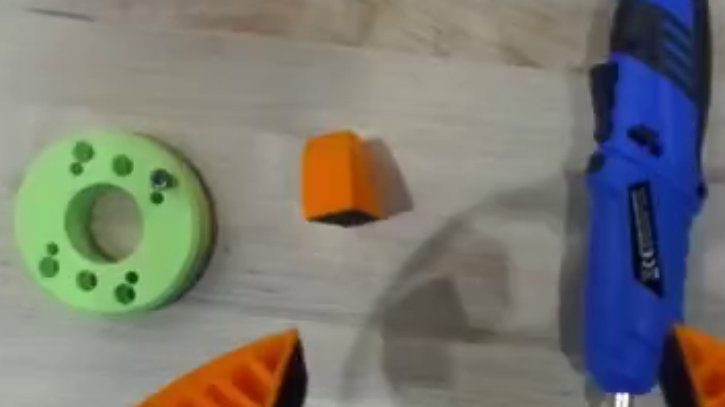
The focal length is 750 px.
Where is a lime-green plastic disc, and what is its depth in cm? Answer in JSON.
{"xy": [113, 220], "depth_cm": 37.4}
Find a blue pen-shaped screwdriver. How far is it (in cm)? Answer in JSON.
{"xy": [647, 183], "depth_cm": 32.8}
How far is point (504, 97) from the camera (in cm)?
36.7
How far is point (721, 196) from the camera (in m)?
0.37
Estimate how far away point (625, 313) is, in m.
0.33
